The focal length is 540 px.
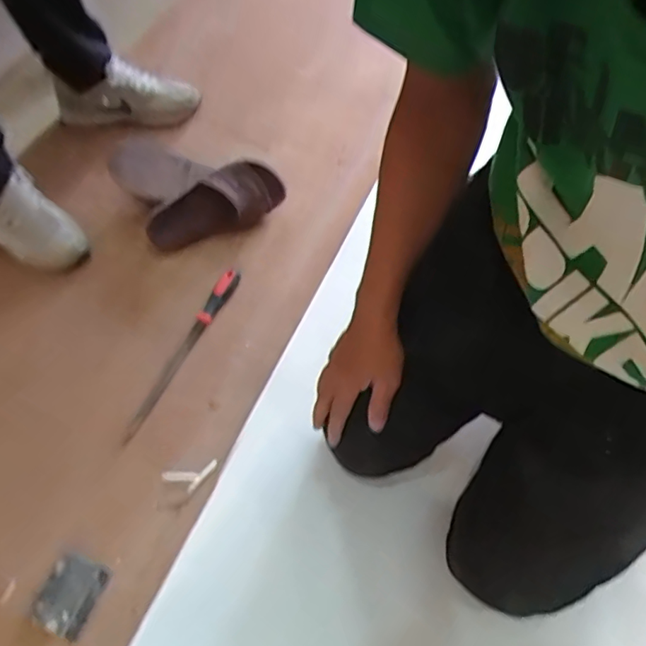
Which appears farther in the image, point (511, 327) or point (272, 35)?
point (272, 35)

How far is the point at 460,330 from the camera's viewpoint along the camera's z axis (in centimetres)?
58.0

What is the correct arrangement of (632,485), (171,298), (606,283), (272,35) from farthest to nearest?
(272,35) → (171,298) → (632,485) → (606,283)

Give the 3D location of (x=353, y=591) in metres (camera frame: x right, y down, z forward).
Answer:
(0.035, 0.302, 0.601)

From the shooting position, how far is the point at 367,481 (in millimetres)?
651

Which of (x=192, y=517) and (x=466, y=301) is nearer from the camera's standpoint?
(x=466, y=301)

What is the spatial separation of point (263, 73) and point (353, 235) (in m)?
0.560

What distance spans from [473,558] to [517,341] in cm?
23.3

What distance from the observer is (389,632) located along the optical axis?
1.929ft

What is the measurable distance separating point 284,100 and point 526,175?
84.2 cm

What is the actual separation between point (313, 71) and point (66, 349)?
78.9cm

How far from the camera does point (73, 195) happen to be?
0.894m

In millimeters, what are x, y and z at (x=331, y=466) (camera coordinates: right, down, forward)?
(10, 182, 675)

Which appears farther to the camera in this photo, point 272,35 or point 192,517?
point 272,35

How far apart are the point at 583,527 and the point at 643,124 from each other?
0.397 meters

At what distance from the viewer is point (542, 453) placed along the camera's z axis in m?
0.533

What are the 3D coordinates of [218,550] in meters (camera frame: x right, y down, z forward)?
(-0.124, 0.269, 0.634)

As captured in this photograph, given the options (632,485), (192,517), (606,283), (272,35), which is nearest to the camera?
(606,283)

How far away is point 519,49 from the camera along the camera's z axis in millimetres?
282

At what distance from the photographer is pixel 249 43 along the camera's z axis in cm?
128.0

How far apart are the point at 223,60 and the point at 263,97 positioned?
19.3cm

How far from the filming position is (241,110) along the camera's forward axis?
1.073m

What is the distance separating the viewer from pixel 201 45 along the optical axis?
1239 millimetres
